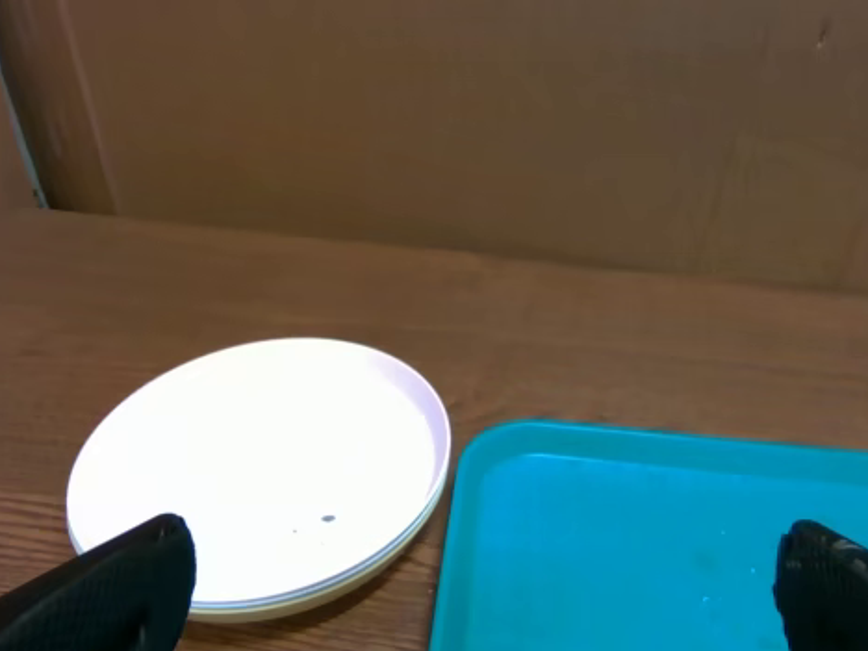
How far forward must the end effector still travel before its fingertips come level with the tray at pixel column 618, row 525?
That'd be 16.9 centimeters.
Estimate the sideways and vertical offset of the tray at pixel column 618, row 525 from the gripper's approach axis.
The sideways and vertical offset from the gripper's axis to the tray at pixel column 618, row 525 is 6.9 centimeters to the right and 15.7 centimeters down.
